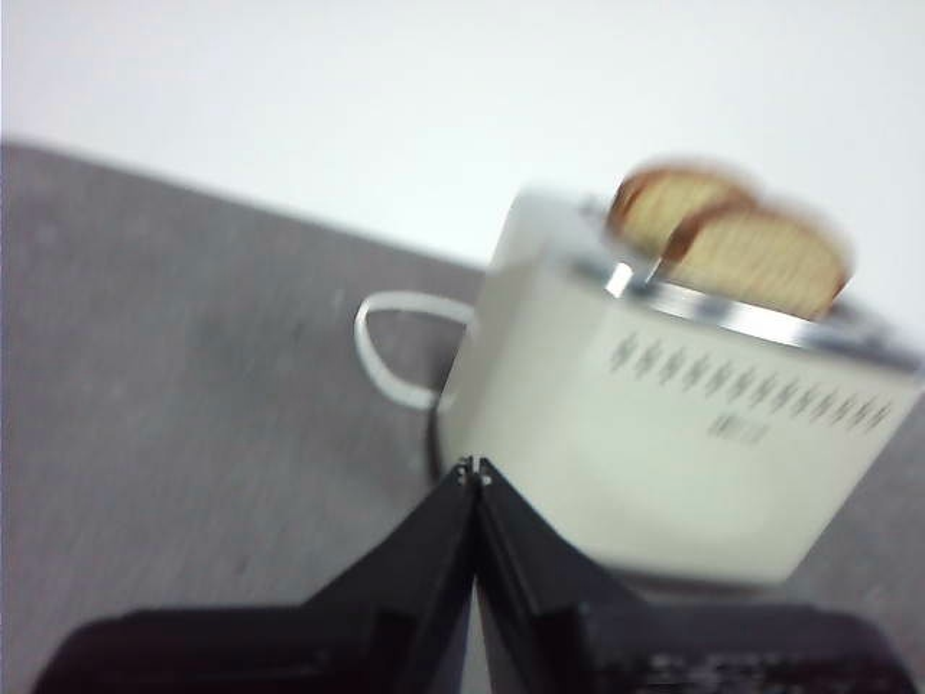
remaining fingertip advance to the bread (centimeters):
21.0
tool tip to the toaster along axis (centimeters):
18.7
the toaster left or right of hand:
right
left or right from the jaws to the bread:
right
